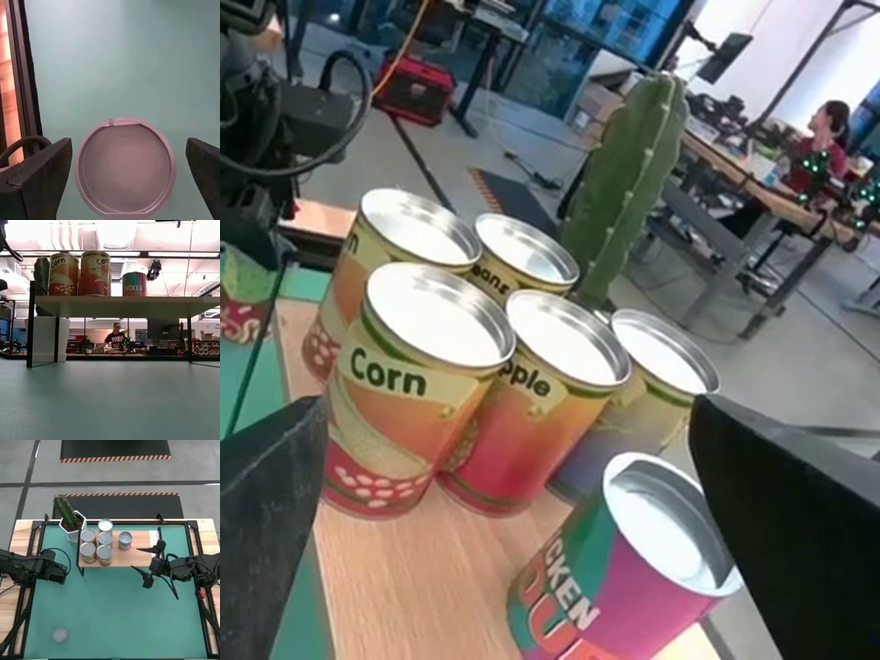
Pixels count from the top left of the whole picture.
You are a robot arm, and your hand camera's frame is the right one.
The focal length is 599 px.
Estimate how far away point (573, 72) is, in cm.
515.0
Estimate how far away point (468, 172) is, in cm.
380.9
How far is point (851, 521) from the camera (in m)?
0.068
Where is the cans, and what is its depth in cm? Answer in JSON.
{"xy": [416, 367], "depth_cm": 22.8}
